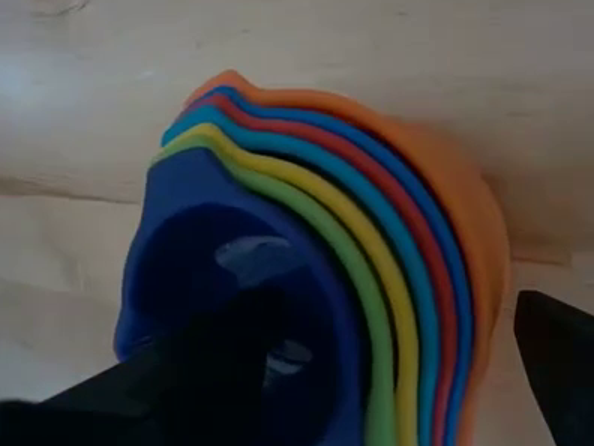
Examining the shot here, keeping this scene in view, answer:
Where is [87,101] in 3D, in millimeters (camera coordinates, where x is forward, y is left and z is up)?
(206, 82, 48)

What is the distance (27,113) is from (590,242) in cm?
22.8

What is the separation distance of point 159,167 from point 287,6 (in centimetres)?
7.5

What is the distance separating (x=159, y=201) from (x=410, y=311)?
5.5 cm

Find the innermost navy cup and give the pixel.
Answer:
(303, 304)

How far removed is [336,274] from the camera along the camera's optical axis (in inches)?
3.36

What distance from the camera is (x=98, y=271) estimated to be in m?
0.22

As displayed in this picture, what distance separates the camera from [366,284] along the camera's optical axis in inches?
3.34

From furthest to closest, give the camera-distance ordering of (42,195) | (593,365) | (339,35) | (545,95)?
(42,195) → (339,35) → (545,95) → (593,365)

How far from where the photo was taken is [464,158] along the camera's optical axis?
0.419ft

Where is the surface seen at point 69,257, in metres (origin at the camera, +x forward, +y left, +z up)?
(0.229, 0.099, -0.015)

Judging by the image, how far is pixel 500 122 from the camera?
12.1cm

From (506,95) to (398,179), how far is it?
2.11 inches

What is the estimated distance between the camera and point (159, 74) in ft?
0.60

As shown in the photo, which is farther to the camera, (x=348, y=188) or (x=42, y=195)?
(x=42, y=195)

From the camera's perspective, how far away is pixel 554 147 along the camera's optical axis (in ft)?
0.38

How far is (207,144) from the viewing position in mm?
100
